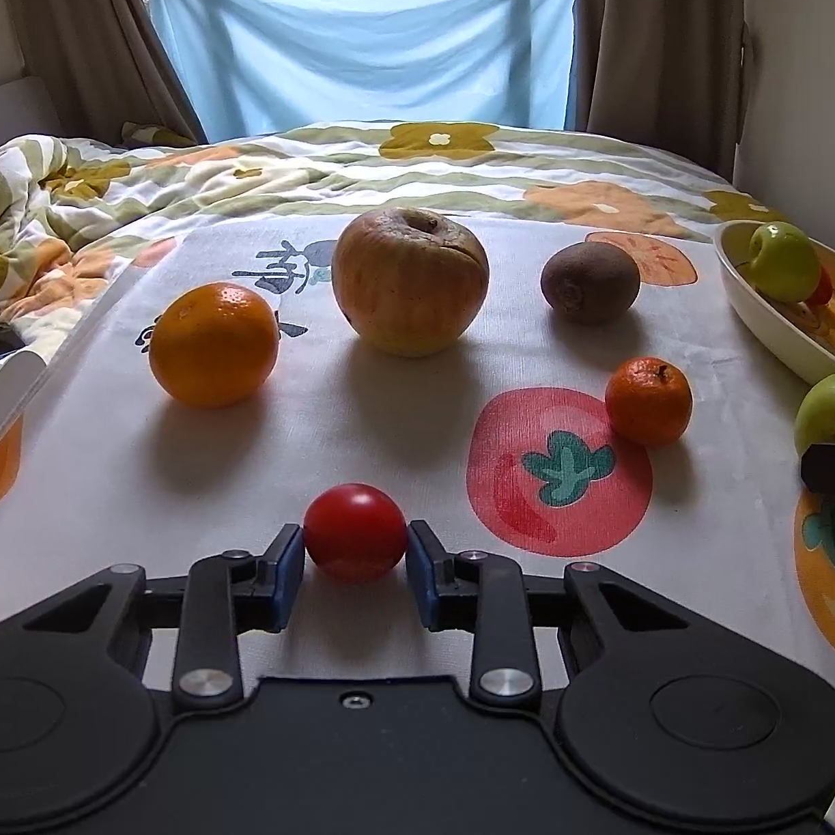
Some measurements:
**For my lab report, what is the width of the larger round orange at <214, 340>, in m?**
0.057 meters

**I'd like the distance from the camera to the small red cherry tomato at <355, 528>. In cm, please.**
14.3 centimeters

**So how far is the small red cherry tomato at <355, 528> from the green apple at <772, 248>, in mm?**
314 millimeters

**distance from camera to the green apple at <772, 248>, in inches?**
9.1 inches

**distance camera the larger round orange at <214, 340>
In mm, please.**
206 millimeters

